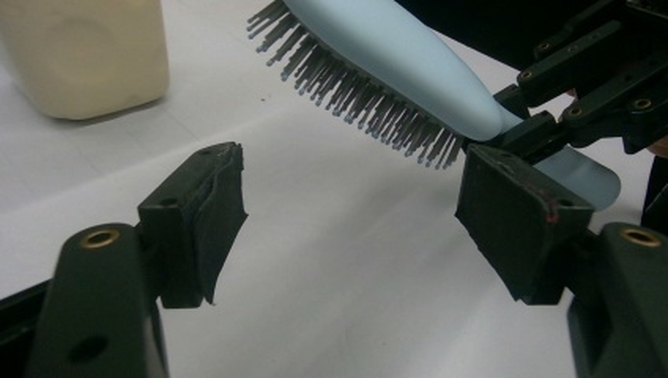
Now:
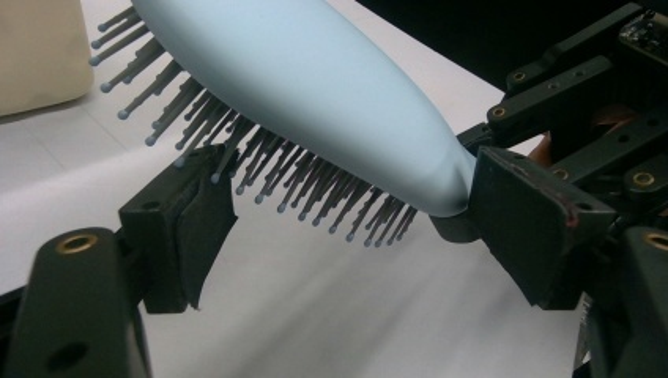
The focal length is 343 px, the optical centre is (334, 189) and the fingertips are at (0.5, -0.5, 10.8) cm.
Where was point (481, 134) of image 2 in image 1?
[511, 92]
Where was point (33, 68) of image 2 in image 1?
[128, 74]
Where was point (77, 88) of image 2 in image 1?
[157, 91]
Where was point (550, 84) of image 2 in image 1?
[570, 47]
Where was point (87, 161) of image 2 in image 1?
[168, 148]
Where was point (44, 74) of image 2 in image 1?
[135, 79]
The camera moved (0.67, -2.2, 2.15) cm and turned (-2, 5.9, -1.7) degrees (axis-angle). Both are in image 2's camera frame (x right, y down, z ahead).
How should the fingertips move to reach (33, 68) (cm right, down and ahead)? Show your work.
Same point in image 1: (128, 74)
Lens distortion: small
With the camera's turn undone = (128, 74) rotated by (2, -5.9, 1.7) degrees = (77, 44)
Parallax in x = 77 - 33 = 44 px
Pixels from centre = 77 - 334 = -257 px
Depth = (focal length * move right - pixels from centre * move ahead) / parallax = (343 * 0.67 - (-257) * 2.15) / 44 = (229.81 - (-552.55)) / 44 = 782.36 / 44 = 17.8 cm
Right of the camera ≈ -15.8 cm
Down from the camera ≈ -6.3 cm
From the fingertips = (right, down, depth) - fingertips = (-15.8, -6.3, 17.8) - (0.5, -0.5, 10.8) = (-16.3, -5.8, 7.0) cm
Between the fingers? no
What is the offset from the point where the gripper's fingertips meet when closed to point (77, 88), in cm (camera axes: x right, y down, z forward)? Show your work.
Same point in image 1: (157, 91)
Lens distortion: small
With the camera's turn undone = (157, 91) rotated by (2, -5.9, 1.7) degrees = (111, 65)
Parallax in x = 111 - 77 = 34 px
Pixels from centre = 111 - 334 = -223 px
Depth = (focal length * move right - pixels from centre * move ahead) / parallax = (343 * 0.67 - (-223) * 2.15) / 34 = (229.81 - (-479.45)) / 34 = 709.26 / 34 = 20.9 cm
Right of the camera = (x - centre x) * depth / focal length = (77 - 334) * 20.9 / 343 = -15.7 cm
Down from the camera = (y - centre y) * depth / focal length = (88 - 189) * 20.9 / 343 = -6.2 cm
From the fingertips = (right, down, depth) - fingertips = (-15.7, -6.2, 20.9) - (0.5, -0.5, 10.8) = (-16.2, -5.7, 10.1) cm
Between the fingers? no
